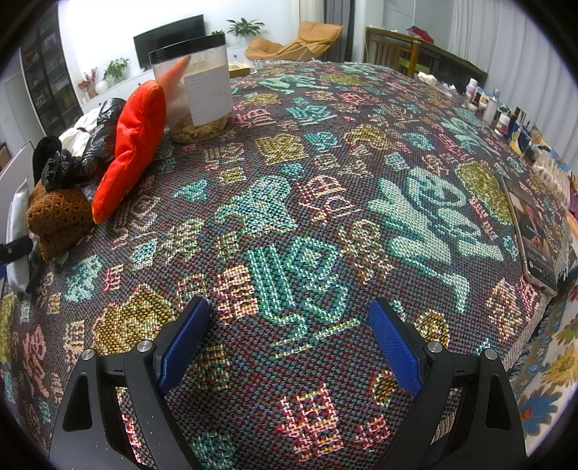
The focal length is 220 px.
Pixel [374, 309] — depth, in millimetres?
Looks like 108 millimetres.
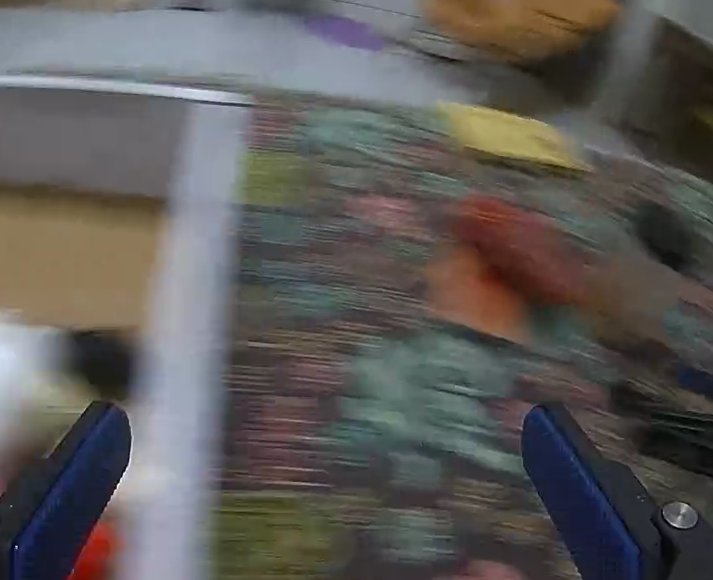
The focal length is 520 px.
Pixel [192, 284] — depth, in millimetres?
Looks like 242 millimetres.
